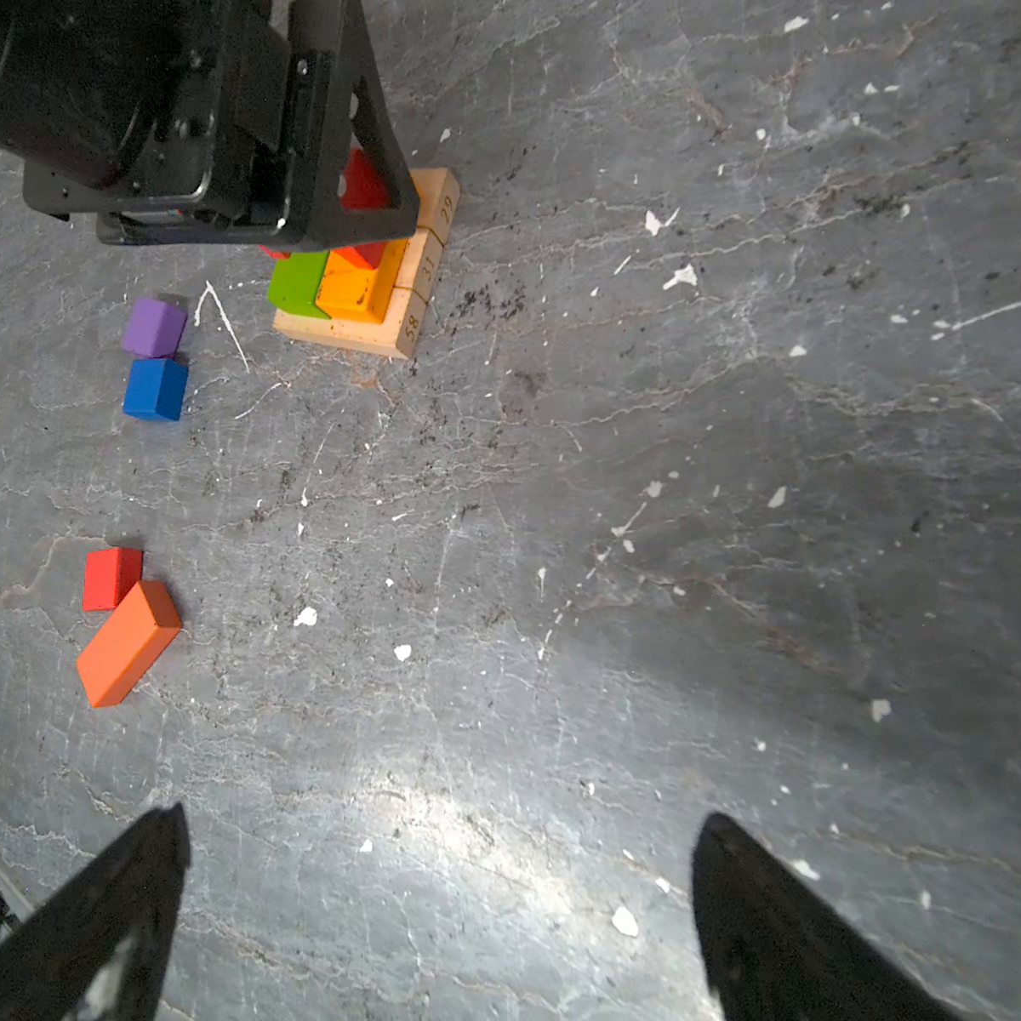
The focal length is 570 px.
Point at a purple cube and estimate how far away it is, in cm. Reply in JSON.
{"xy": [155, 326], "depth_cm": 31.9}
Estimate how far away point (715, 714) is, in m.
0.18
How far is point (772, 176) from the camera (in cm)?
19.6
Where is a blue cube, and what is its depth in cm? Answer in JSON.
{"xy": [156, 390], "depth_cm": 30.9}
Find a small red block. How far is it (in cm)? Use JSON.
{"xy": [112, 579], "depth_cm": 30.2}
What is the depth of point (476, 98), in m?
0.26
